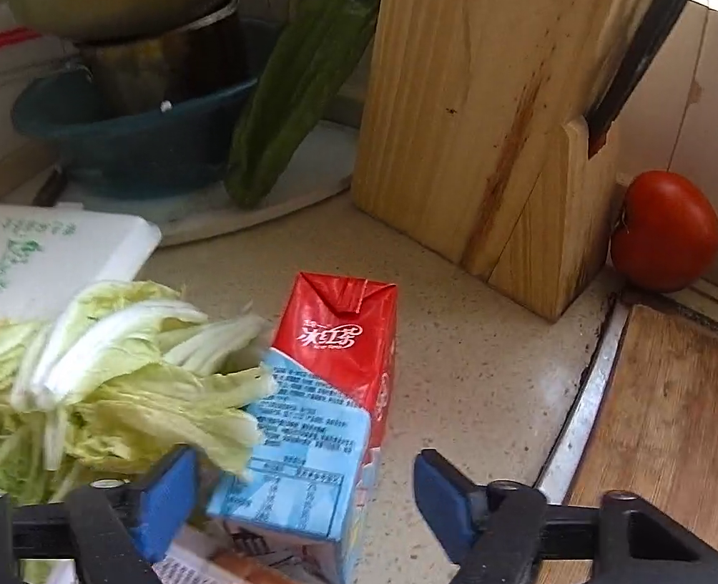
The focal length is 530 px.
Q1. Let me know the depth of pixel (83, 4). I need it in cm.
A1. Approx. 24.8 centimetres

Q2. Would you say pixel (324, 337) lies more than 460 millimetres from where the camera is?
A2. No

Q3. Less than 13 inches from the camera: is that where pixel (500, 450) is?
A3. Yes

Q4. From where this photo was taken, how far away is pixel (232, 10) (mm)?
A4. Approx. 312 millimetres

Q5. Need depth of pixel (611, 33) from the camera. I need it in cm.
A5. Approx. 17.8 centimetres

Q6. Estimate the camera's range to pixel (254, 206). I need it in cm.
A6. Approx. 33.4 centimetres

